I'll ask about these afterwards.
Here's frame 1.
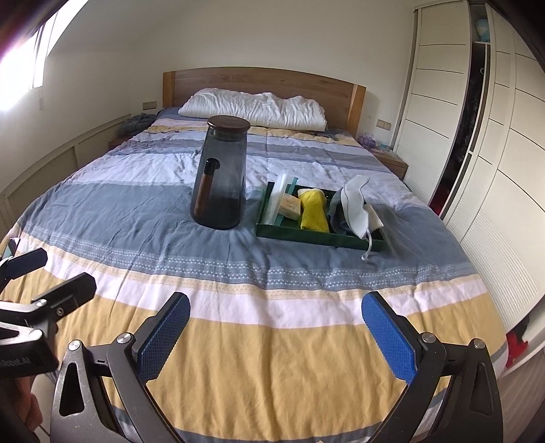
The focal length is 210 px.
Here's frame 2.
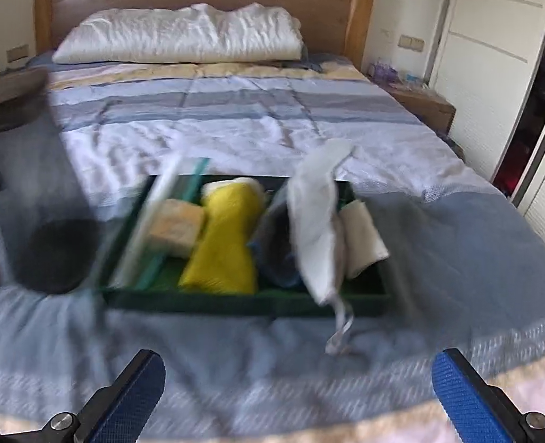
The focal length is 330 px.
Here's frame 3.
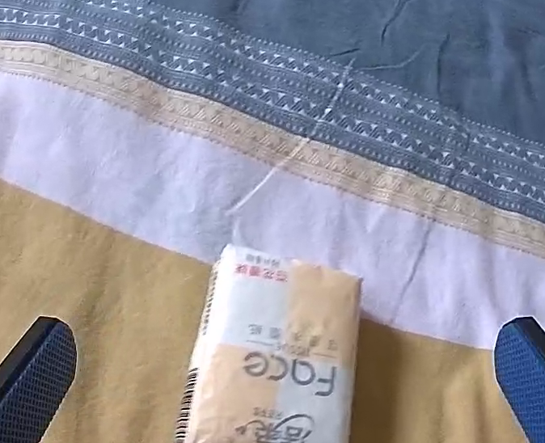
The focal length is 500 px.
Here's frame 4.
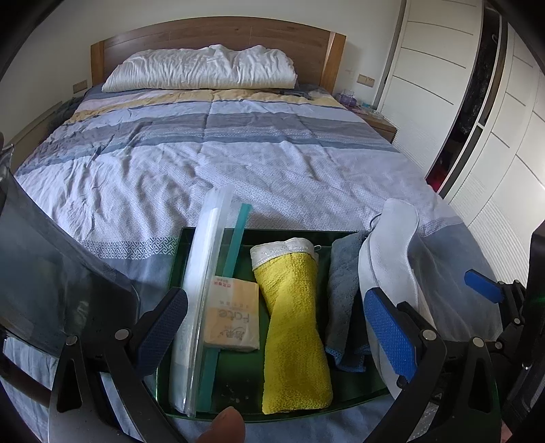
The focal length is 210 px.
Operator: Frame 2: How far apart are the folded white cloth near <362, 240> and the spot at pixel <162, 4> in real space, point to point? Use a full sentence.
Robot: The distance separating the folded white cloth near <362, 240> and the spot at pixel <162, 4> is roughly 159.0 cm.
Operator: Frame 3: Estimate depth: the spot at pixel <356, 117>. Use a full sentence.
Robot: In camera coordinates, the spot at pixel <356, 117> has a depth of 23.9 cm.
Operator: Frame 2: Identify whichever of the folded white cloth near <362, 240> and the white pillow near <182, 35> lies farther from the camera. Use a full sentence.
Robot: Between the folded white cloth near <362, 240> and the white pillow near <182, 35>, the more distant from the lens is the white pillow.
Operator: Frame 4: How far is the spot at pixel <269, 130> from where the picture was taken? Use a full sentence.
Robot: The spot at pixel <269, 130> appears at a camera distance of 54.5 cm.
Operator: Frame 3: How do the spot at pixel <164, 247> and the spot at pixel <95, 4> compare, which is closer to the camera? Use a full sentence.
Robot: Of the spot at pixel <164, 247> and the spot at pixel <95, 4>, the lower depth value goes to the spot at pixel <164, 247>.
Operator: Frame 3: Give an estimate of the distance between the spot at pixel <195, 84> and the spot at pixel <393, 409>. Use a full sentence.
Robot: Measured point to point, the spot at pixel <195, 84> and the spot at pixel <393, 409> are 16.9 cm apart.
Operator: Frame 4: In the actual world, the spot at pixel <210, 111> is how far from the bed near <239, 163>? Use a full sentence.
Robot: The vector from the spot at pixel <210, 111> to the bed near <239, 163> has a length of 41.0 cm.
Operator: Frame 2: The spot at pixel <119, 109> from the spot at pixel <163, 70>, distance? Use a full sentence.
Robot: The segment joining the spot at pixel <119, 109> and the spot at pixel <163, 70> has a length of 45.9 cm.
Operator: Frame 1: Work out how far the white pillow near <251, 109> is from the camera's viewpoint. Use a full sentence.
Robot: Measured from the camera, the white pillow near <251, 109> is 124.1 cm away.
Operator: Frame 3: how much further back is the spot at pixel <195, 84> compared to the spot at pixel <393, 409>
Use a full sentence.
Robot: How much farther the spot at pixel <195, 84> is than the spot at pixel <393, 409> from the camera: 5.2 cm.
